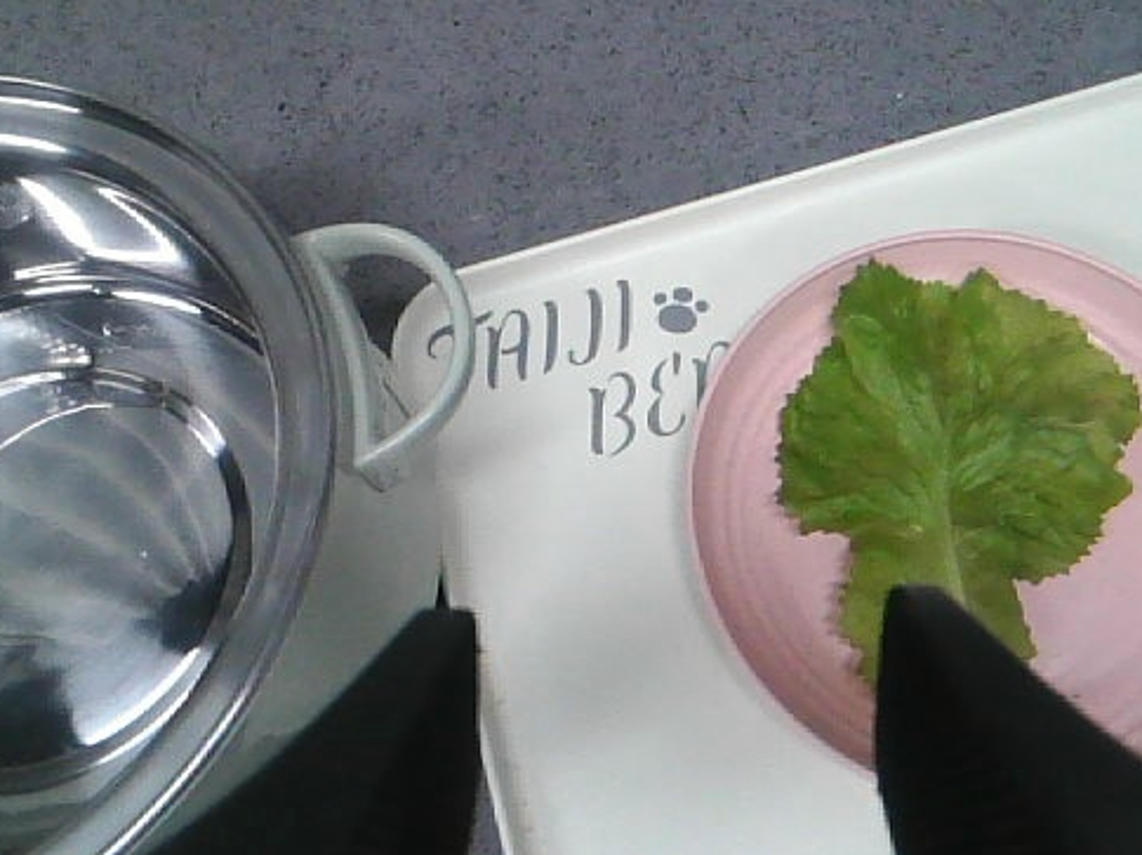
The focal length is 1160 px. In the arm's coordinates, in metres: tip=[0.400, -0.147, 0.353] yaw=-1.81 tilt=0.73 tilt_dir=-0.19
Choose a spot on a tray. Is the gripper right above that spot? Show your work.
Tray: pixel (695, 849)
Going straight down, the gripper lands at: (687, 765)
Error right in the picture ≈ 0.003 m
Error up in the picture ≈ -0.025 m
Picture right, in the arm's axes = (cos(yaw), sin(yaw)) = (cos(-1.81), sin(-1.81)) = (-0.237, -0.972)
Picture up, in the arm's axes = (-sin(yaw), cos(yaw)) = (0.972, -0.237)
Move = error right × picture right + error up × picture up = 0.003 × (-0.237, -0.972) + (-0.025) × (0.972, -0.237) = (-0.025, 0.003) m
Goal = tip + move = (0.400, -0.147) + (-0.025, 0.003) = (0.375, -0.144) m
Distance to move = √((-0.025)² + 0.003²) = 0.025 m
Lined up (within 0.02 m)? 0.025 ≥ 0.02, so no
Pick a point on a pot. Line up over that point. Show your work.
Pot: pixel (194, 514)
Going straight down, the gripper lands at: (687, 765)
Error right in the picture ≈ -0.161 m
Error up in the picture ≈ 0.078 m
Picture right, in the arm's axes = (cos(yaw), sin(yaw)) = (cos(-1.81), sin(-1.81)) = (-0.237, -0.972)
Picture up, in the arm's axes = (-sin(yaw), cos(yaw)) = (0.972, -0.237)
Move = error right × picture right + error up × picture up = -0.161 × (-0.237, -0.972) + 0.078 × (0.972, -0.237) = (0.114, 0.138) m
Goal = tip + move = (0.400, -0.147) + (0.114, 0.138) = (0.514, -0.009) m
Distance to move = √(0.114² + 0.138²) = 0.179 m
Lined up already (within 0.02 m)? 0.179 ≥ 0.02, so no
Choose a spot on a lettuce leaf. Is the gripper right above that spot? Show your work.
Lettuce leaf: pixel (959, 429)
Going straight down, the gripper lands at: (687, 765)
Error right in the picture ≈ 0.094 m
Error up in the picture ≈ 0.107 m
Picture right, in the arm's axes = (cos(yaw), sin(yaw)) = (cos(-1.81), sin(-1.81)) = (-0.237, -0.972)
Picture up, in the arm's axes = (-sin(yaw), cos(yaw)) = (0.972, -0.237)
Move = error right × picture right + error up × picture up = 0.094 × (-0.237, -0.972) + 0.107 × (0.972, -0.237) = (0.082, -0.117) m
Goal = tip + move = (0.400, -0.147) + (0.082, -0.117) = (0.482, -0.264) m
Distance to move = √(0.082² + (-0.117)²) = 0.143 m
Lined up (within 0.02 m)? 0.143 ≥ 0.02, so no
